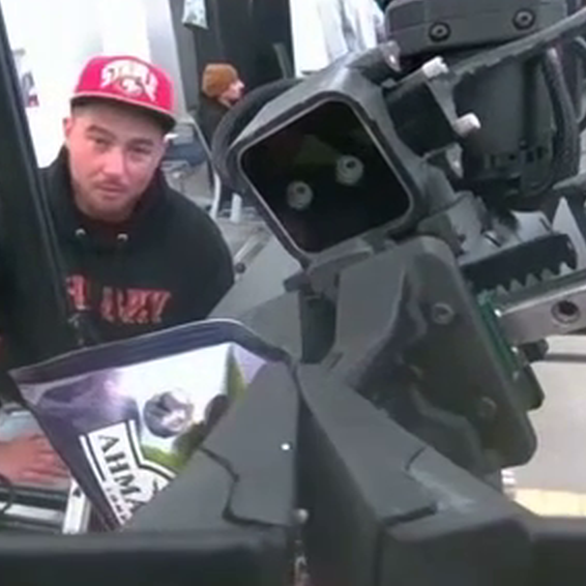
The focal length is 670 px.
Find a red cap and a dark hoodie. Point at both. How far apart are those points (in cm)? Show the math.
Red cap: pixel (123, 79), depth ~ 90.6 cm
Dark hoodie: pixel (150, 274), depth ~ 106.4 cm
Offset in the image plane ~ 26.3 cm
Depth offset = 106.4 - 90.6 = 15.8 cm
Distance = sqrt(offset in the image plane**2 + depth offset**2) = sqrt(26.3**2 + 15.8**2) = 30.7 cm
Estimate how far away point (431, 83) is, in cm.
19.0
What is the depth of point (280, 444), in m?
0.075
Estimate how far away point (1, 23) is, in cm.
58.6
